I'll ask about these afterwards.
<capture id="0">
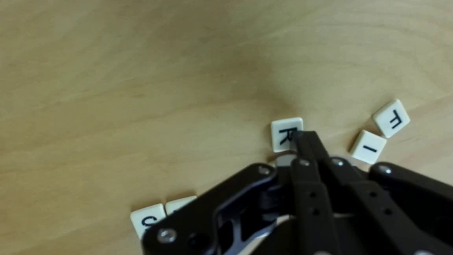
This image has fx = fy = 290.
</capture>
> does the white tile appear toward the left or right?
right
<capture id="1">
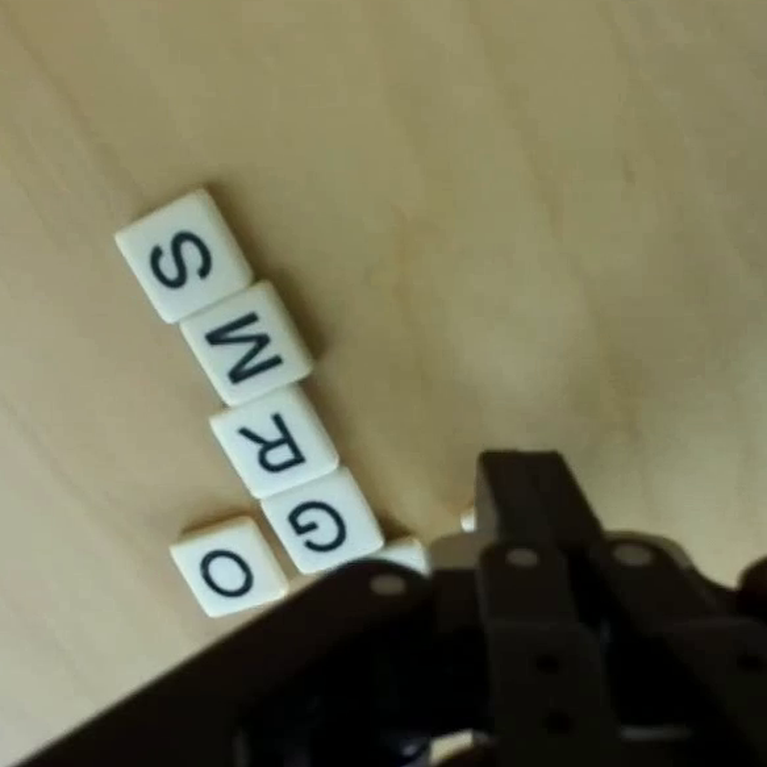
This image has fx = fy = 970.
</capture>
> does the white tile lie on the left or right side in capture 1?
left
